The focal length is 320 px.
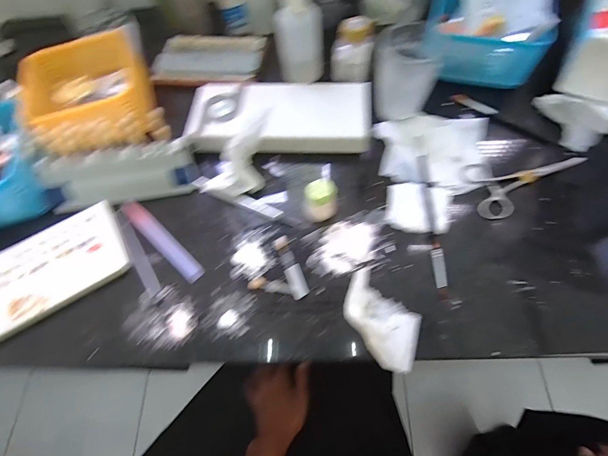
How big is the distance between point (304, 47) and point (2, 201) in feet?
1.295

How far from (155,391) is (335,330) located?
996 millimetres

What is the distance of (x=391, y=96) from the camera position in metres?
0.379

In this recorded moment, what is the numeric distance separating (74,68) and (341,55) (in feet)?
1.255

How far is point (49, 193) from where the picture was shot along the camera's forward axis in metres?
0.372

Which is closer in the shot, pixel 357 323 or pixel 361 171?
pixel 357 323

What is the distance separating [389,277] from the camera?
32.3cm

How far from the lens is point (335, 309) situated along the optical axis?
318mm

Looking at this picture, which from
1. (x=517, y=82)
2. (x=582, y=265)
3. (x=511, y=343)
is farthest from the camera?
(x=517, y=82)

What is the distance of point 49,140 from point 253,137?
21.8 cm

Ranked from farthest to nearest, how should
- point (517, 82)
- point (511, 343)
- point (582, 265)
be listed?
point (517, 82) → point (582, 265) → point (511, 343)

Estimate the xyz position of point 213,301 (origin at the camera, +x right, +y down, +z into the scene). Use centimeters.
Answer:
(-9.3, 7.6, 32.7)

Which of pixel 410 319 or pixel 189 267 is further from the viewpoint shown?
pixel 189 267

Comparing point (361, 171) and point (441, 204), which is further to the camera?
point (361, 171)

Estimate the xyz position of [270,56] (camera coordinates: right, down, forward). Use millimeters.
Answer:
(-49, -250, 463)

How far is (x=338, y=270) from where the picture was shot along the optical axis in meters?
0.332

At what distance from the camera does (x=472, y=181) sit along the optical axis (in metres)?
0.358

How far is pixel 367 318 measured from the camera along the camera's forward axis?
0.992 feet

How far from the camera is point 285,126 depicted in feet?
1.271

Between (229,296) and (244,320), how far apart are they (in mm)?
30

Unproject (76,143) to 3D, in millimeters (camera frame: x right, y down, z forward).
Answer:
(-251, -93, 350)

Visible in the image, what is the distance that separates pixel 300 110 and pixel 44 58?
0.355 meters

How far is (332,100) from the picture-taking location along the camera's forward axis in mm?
394
